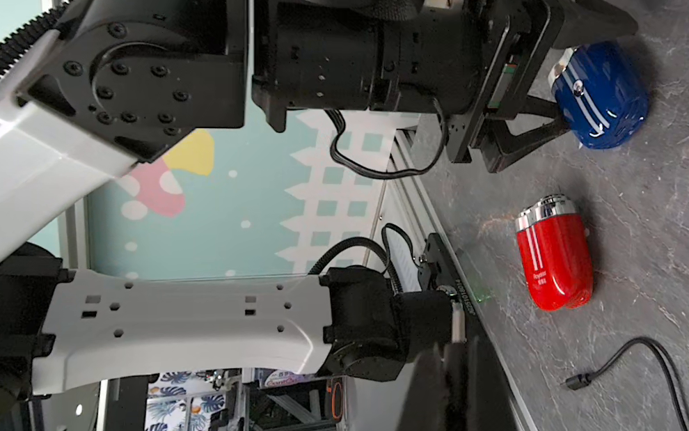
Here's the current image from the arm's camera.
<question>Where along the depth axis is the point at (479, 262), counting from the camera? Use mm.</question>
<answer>471 mm</answer>
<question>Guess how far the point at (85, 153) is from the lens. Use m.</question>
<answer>0.232 m</answer>
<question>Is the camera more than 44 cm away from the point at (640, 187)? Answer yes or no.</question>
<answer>No</answer>
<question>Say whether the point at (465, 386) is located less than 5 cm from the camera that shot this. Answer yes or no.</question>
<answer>No</answer>
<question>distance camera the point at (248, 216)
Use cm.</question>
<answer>79.3 cm</answer>
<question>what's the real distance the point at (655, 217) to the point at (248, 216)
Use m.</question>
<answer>0.631 m</answer>
